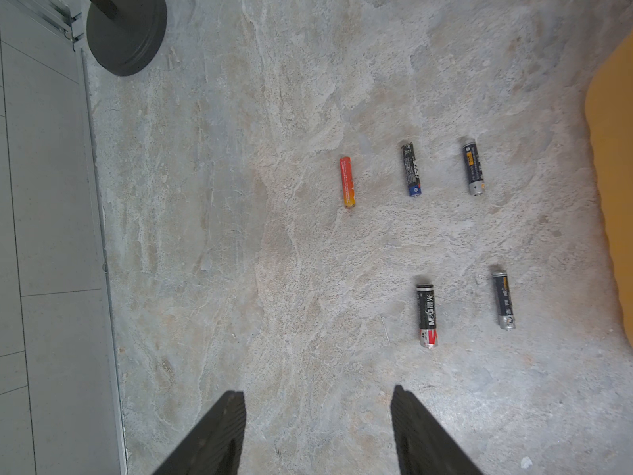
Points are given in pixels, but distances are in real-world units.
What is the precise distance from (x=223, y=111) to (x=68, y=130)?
25.6 cm

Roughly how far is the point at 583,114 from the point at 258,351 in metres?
0.329

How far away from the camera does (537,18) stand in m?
0.211

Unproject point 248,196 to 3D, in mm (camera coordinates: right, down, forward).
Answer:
(-71, -39, 279)

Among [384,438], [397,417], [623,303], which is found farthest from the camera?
[384,438]

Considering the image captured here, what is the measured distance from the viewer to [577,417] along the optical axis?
18.7 cm

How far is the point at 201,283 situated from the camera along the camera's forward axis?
290mm

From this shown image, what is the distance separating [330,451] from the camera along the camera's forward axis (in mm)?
238

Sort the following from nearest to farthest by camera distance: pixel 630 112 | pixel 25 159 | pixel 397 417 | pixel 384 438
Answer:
pixel 397 417 < pixel 630 112 < pixel 384 438 < pixel 25 159

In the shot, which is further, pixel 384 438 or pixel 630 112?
pixel 384 438

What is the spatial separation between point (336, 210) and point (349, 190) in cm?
2.2

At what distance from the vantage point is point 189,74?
0.311 m

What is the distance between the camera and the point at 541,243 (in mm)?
201

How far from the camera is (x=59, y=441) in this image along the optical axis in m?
0.300

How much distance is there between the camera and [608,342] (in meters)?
0.185

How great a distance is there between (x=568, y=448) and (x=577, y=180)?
185 mm

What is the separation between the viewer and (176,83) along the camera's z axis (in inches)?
12.45

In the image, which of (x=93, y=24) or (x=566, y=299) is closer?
(x=566, y=299)

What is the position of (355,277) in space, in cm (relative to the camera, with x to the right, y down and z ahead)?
(3.6, 3.5, 24.1)

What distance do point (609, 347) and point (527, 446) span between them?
3.55 inches

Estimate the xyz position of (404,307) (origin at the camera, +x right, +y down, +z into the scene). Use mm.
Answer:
(76, 57, 228)

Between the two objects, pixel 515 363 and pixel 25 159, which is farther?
pixel 25 159

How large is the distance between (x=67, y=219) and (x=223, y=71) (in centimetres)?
27.3
